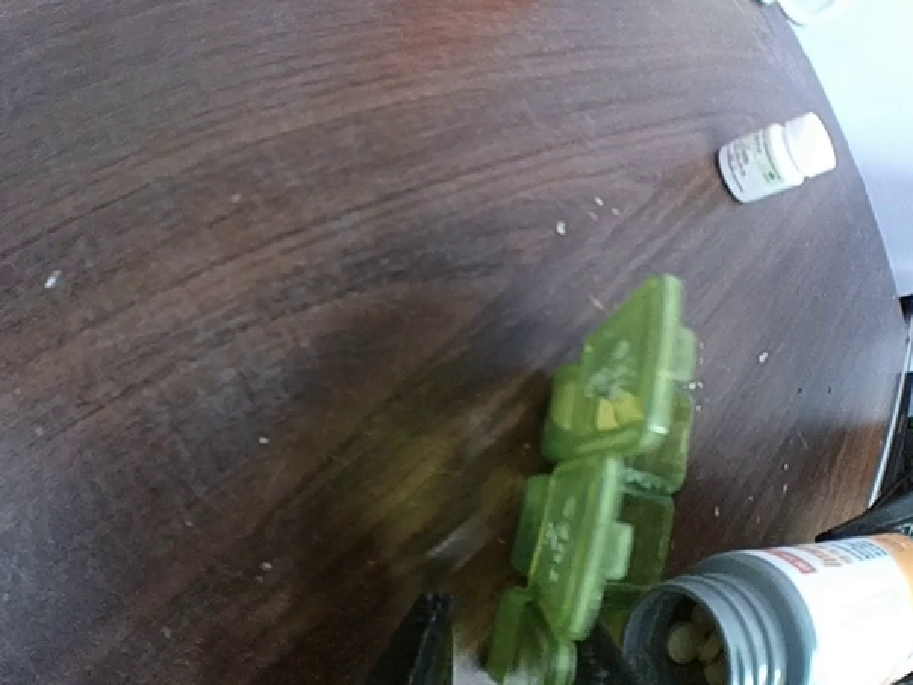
Operator check: the labelled bottle at (772, 161) left or right of TCP? Reply in plain English.
Answer: The answer is right.
up or down in the picture so the gripper points at the labelled bottle at (772, 161)
Reply in plain English.
Answer: Direction: up.
Depth of the labelled bottle at (772, 161) from the viewer? Reply in plain English.
Answer: 18.9 cm or so.
